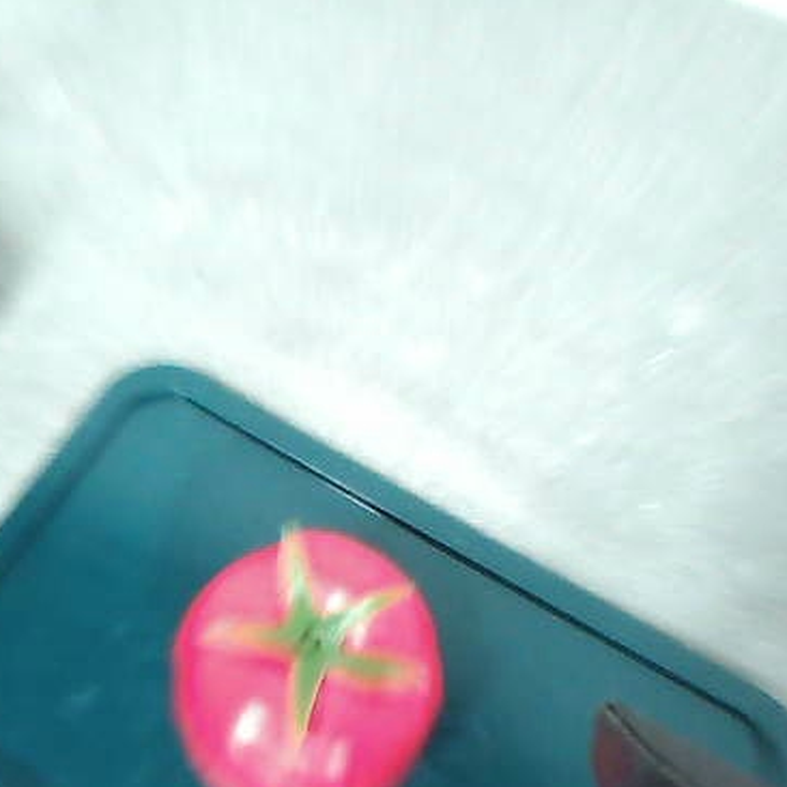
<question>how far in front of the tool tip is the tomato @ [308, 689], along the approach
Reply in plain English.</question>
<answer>Close to 110 millimetres.</answer>
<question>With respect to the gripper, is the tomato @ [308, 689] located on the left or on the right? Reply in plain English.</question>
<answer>Right, I think.</answer>
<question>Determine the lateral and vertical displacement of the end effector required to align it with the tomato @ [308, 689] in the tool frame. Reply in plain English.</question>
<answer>Go 12 millimetres to the right and 62 millimetres down.</answer>
